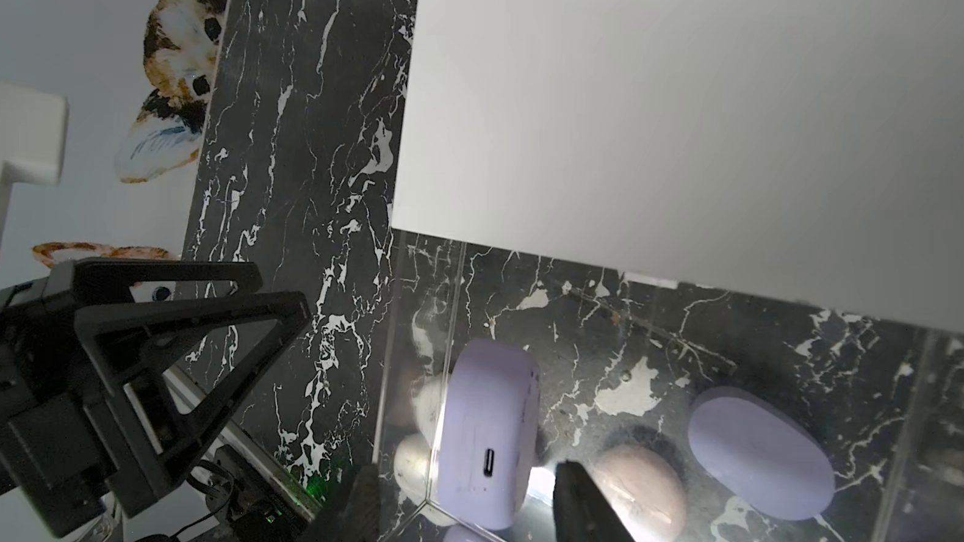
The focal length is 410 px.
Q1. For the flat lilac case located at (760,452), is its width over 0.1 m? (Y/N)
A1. N

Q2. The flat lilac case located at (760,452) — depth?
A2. ~0.188 m

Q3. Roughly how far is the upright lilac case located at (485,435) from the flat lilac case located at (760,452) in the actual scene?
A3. ~0.130 m

